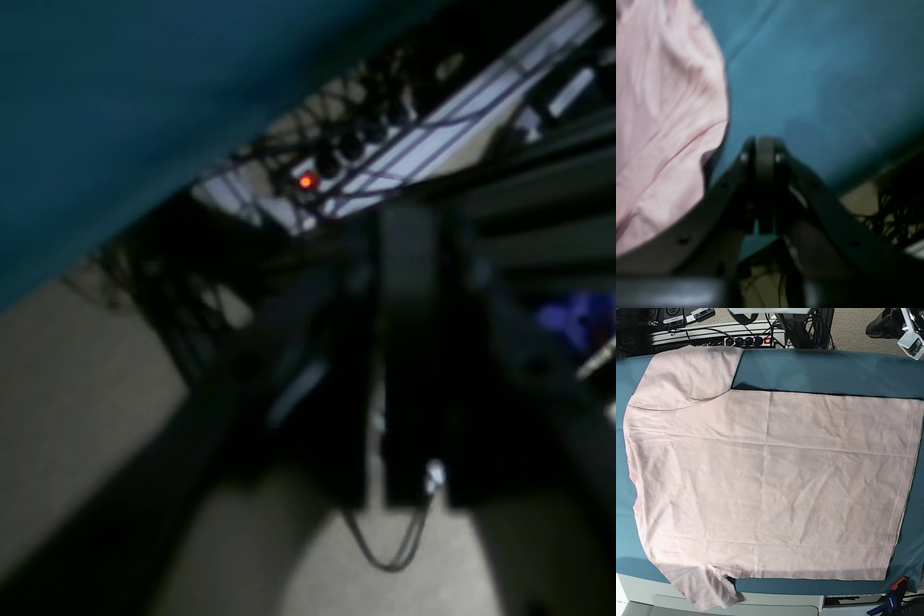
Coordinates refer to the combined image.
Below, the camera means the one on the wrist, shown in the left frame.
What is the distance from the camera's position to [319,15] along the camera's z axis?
22.3cm

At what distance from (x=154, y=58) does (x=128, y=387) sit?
2.889 feet

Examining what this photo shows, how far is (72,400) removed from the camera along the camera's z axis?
1.033 meters

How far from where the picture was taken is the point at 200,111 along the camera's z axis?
0.216 metres

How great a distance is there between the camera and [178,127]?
0.214 m

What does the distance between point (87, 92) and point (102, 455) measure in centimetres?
90.0

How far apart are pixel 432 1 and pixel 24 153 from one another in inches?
5.70

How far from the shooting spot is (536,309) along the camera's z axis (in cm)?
32.8

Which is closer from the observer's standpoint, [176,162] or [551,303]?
[176,162]

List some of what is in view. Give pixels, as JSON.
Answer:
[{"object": "red light", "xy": [307, 180]}]

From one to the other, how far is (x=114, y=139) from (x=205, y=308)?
2.729 feet

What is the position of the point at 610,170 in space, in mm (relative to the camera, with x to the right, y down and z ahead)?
(105, -48, 234)

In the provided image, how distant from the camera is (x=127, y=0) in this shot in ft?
0.684

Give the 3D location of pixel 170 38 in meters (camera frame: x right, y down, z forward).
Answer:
(-0.038, -0.077, 0.211)

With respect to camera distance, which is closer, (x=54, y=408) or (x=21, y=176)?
(x=21, y=176)

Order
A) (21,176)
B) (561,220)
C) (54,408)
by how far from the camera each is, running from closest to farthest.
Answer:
1. (21,176)
2. (561,220)
3. (54,408)

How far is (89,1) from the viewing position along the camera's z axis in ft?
0.677

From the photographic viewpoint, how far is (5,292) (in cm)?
21.4
